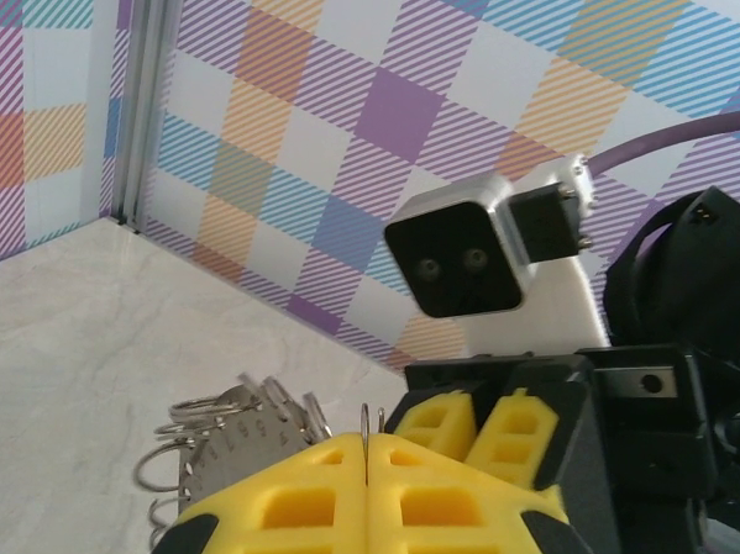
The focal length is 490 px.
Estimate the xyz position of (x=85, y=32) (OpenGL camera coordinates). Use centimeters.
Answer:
(-32.6, 28.0, -54.7)

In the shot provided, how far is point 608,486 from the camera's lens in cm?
12.8

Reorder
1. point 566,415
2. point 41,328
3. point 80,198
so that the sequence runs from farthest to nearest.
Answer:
point 80,198
point 41,328
point 566,415

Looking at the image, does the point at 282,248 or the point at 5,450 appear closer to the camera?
the point at 5,450

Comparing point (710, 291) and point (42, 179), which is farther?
point (42, 179)

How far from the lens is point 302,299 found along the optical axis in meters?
0.75

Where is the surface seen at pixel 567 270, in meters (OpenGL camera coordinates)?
(0.065, 0.002, -0.160)

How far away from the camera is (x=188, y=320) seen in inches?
23.60

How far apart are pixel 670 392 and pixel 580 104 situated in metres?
0.47

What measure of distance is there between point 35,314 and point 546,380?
0.56m

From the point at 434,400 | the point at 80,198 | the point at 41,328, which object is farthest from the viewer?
the point at 80,198

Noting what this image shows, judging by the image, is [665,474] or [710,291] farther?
[710,291]

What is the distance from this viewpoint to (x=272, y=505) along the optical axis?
70 mm

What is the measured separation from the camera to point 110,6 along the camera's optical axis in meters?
0.56

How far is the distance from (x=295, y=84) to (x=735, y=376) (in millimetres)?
562

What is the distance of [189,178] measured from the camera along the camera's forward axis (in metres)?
0.72

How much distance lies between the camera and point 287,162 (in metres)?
0.66

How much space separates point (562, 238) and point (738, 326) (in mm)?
92

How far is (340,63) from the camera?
587mm

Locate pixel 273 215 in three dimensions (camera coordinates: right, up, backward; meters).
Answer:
(-0.140, 0.090, -0.703)

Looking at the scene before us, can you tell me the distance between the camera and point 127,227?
75.1 centimetres

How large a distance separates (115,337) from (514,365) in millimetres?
502

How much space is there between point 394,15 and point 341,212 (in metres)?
0.25
